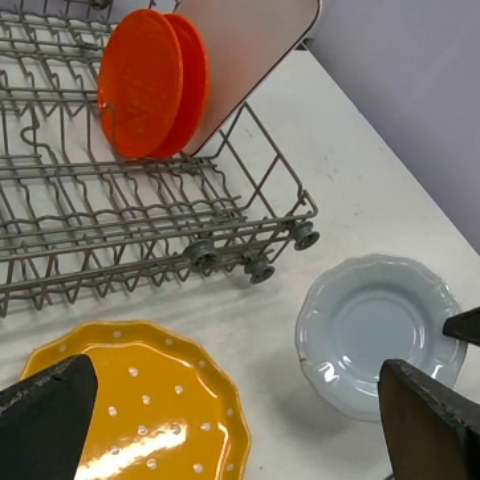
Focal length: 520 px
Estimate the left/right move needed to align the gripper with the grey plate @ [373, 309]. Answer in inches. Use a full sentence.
Taken left-right from the claw, the grey plate @ [373, 309] is located 4.4 in right.
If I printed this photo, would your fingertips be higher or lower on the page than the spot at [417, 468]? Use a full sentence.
The fingertips are higher in the photo.
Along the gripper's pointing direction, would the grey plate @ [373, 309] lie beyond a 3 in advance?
Yes.
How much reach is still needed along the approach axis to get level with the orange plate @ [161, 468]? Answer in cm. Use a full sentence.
The orange plate @ [161, 468] lies ahead of the gripper tips, along the gripper axis, by 8.3 cm.
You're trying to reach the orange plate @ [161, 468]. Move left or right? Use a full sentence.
To bring the tool in line with the orange plate @ [161, 468], nudge it left.
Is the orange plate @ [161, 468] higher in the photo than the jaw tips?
No.
